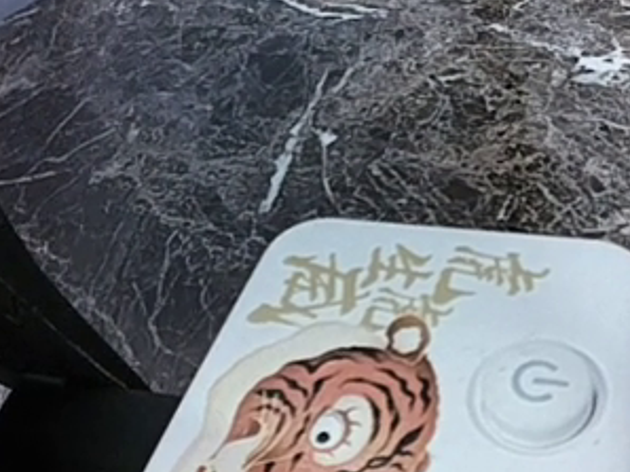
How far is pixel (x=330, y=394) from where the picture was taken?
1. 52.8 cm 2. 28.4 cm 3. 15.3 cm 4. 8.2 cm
4
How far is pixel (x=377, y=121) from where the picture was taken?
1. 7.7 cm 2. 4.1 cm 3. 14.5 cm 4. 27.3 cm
4
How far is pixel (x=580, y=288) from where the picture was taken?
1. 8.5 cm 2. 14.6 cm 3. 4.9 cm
1
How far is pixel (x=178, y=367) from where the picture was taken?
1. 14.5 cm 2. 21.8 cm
2
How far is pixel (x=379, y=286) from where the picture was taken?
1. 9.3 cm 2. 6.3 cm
1
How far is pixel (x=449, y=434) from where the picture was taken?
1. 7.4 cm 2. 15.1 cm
1
